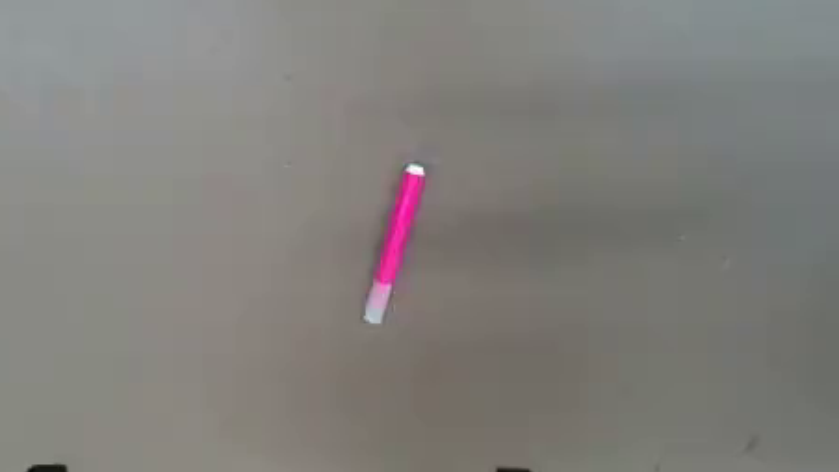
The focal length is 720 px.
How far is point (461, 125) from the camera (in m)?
0.559
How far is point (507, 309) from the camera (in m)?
0.597
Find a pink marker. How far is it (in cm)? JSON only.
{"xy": [414, 177], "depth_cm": 56.1}
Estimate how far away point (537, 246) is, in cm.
58.3
